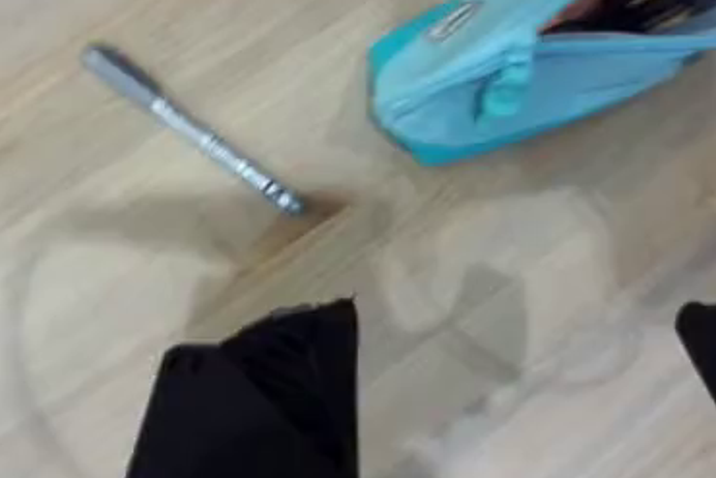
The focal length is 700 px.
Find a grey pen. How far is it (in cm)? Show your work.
Location: (105, 62)
Edge pixels: (87, 47), (296, 214)
Span in pixels = sqrt((296 - 87)^2 + (214 - 47)^2) = 268 px
Real span: about 14.0 cm
Depth = focal length * real span / span in pixels = 700 * 14.0 / 268 = 36.6 cm
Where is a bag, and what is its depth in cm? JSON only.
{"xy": [544, 20], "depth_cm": 32.1}
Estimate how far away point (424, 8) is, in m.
0.413
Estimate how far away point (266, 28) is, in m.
0.397
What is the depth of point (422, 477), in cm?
40.9
